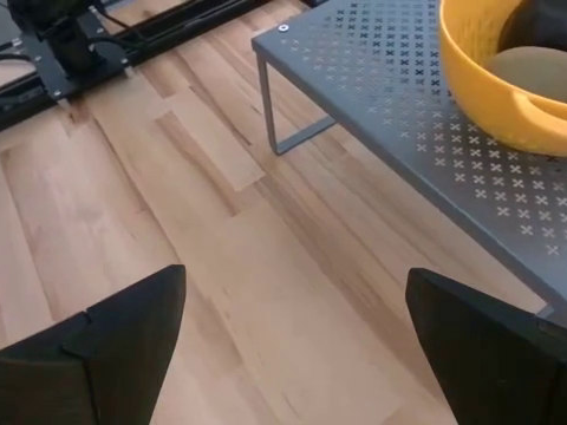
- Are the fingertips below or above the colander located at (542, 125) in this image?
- below
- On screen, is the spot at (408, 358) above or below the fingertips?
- below
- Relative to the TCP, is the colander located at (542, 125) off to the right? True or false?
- true
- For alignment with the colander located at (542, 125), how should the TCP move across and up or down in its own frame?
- right 106 millimetres, then up 35 millimetres
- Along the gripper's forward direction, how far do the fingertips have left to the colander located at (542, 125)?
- 68 millimetres
